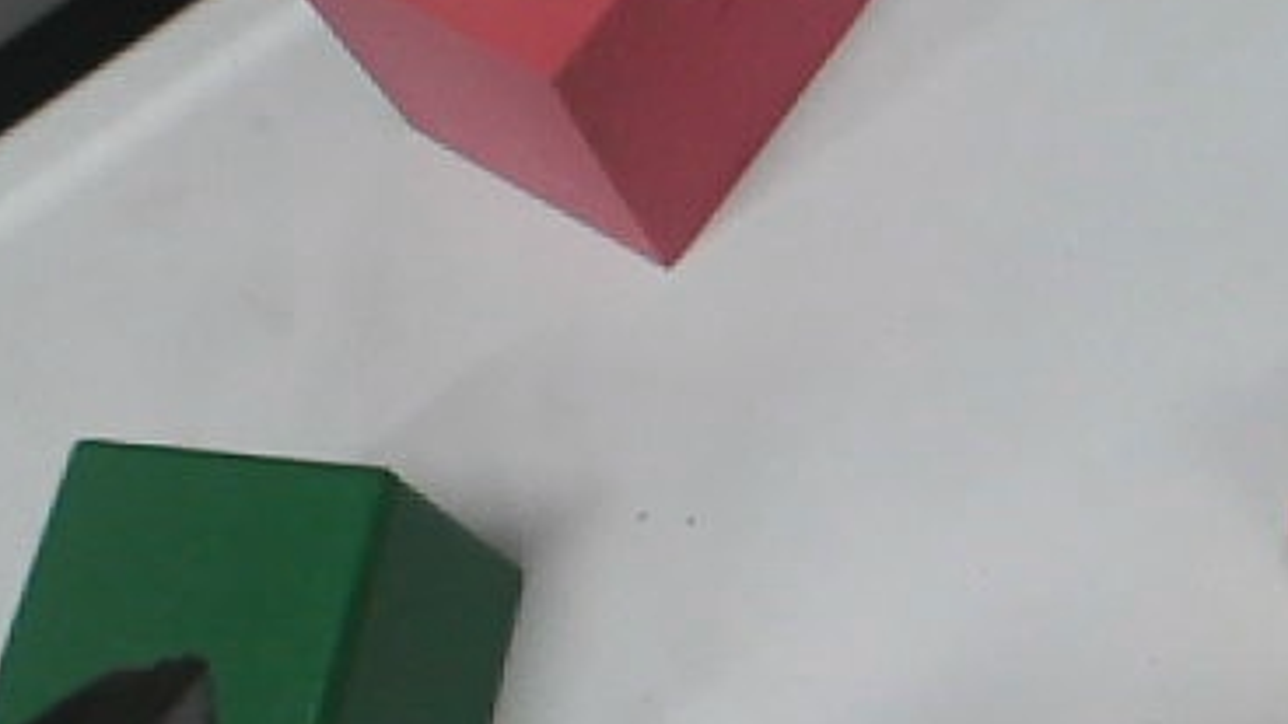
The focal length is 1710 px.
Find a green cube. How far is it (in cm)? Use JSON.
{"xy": [348, 617], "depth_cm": 21.7}
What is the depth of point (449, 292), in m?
0.290
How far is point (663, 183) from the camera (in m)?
0.266
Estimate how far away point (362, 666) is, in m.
0.219
